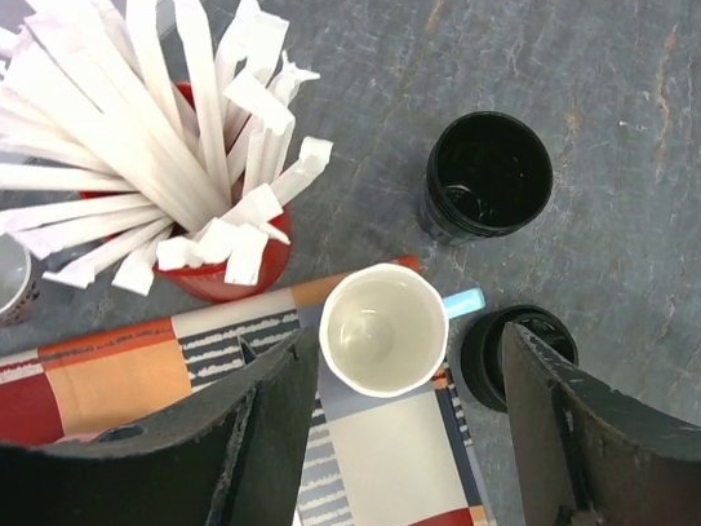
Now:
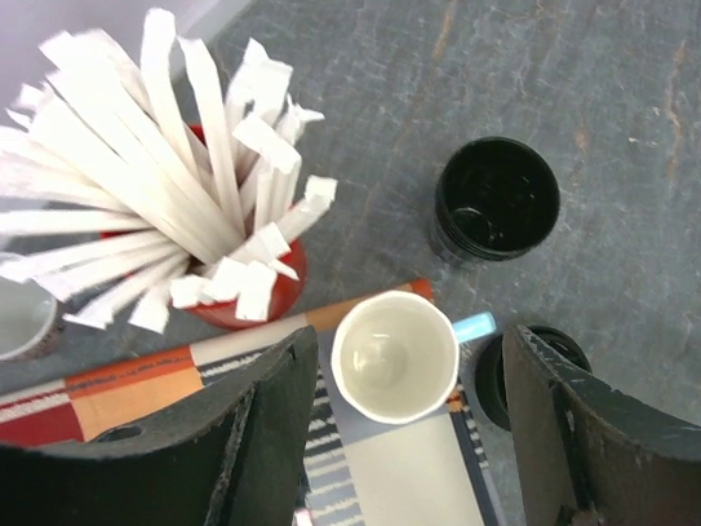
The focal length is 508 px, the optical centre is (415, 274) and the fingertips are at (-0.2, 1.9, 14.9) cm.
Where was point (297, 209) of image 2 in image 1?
[290, 171]
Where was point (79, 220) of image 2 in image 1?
[57, 177]
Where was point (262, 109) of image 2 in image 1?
[255, 67]
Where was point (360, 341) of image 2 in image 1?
[347, 317]
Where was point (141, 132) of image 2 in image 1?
[125, 88]
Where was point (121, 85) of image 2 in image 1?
[106, 35]
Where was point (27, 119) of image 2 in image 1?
[3, 65]
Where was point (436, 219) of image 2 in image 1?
[427, 194]
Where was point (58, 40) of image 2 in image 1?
out of view
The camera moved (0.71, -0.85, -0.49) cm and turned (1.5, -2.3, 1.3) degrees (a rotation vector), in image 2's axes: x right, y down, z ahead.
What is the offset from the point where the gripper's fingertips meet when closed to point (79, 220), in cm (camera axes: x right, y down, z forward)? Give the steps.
Same point in image 1: (57, 177)
Lens distortion: small
With the camera's turn undone = (57, 177) rotated by (-1.5, 2.3, -1.3) degrees = (86, 201)
Parallax in y = 201 − 220 = -19 px
Pixels from centre = 201 − 274 = -73 px
Depth = (focal length × move down − pixels from centre × move ahead) ÷ parallax = (508 × (-0.85) − (-73) × (-0.49)) ÷ (-19) = (-431.8 − 35.77) ÷ (-19) = -467.57 ÷ (-19) = 24.6 cm
Right of the camera ≈ -16.5 cm
Down from the camera ≈ -2.6 cm
Offset = (right, down, depth) − fingertips = (-16.5, -2.6, 24.6) − (-0.2, 1.9, 14.9) = (-16.3, -4.5, 9.7) cm
Between the fingers? no
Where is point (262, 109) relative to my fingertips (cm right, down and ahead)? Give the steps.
Same point in image 1: (255, 67)
Lens distortion: small
With the camera's turn undone = (255, 67) rotated by (-1.5, 2.3, -1.3) degrees = (274, 88)
Parallax in y = 88 − 109 = -21 px
Pixels from centre = 88 − 274 = -186 px
Depth = (focal length × move down − pixels from centre × move ahead) ÷ parallax = (508 × (-0.85) − (-186) × (-0.49)) ÷ (-21) = (-431.8 − 91.14) ÷ (-21) = -522.94 ÷ (-21) = 24.9 cm
Right of the camera = (x − centre x) × depth ÷ focal length = (262 − 415) × 24.9 ÷ 508 = -7.5 cm
Down from the camera = (y − centre y) × depth ÷ focal length = (109 − 274) × 24.9 ÷ 508 = -8.1 cm
Offset = (right, down, depth) − fingertips = (-7.5, -8.1, 24.9) − (-0.2, 1.9, 14.9) = (-7.3, -10.0, 10.0) cm
Between the fingers? no
